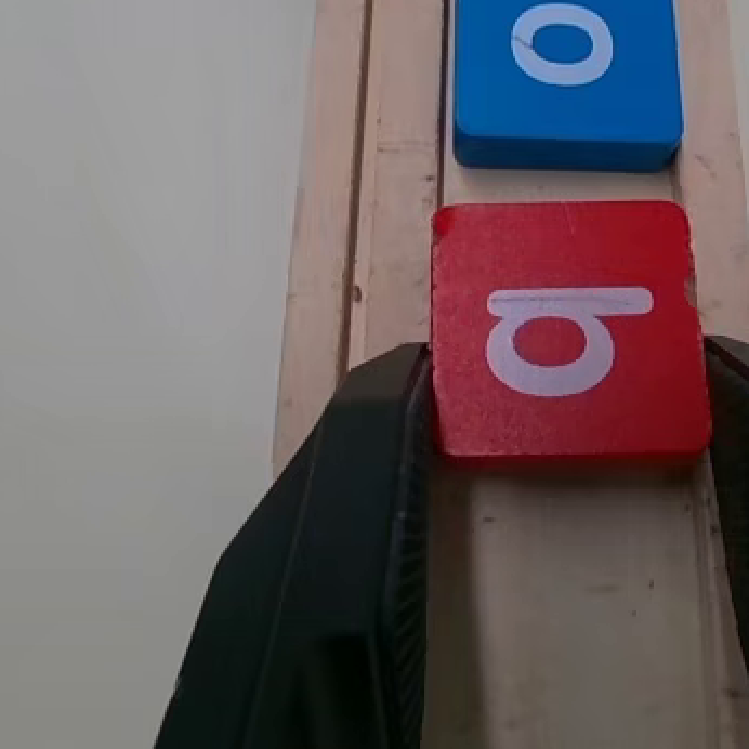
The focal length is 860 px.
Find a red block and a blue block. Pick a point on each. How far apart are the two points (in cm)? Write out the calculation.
Red block: pixel (568, 360), depth ≈ 9.2 cm
Blue block: pixel (568, 83), depth ≈ 10.9 cm
Difference in the image plane ≈ 3.4 cm
Depth difference = 10.9 − 9.2 = 1.7 cm
Distance = √(difference in the image plane² + depth difference²) = √(3.4² + 1.7²) = 3.8 cm
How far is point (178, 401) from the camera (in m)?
0.117
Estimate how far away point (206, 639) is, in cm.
6.0
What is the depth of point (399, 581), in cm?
6.4
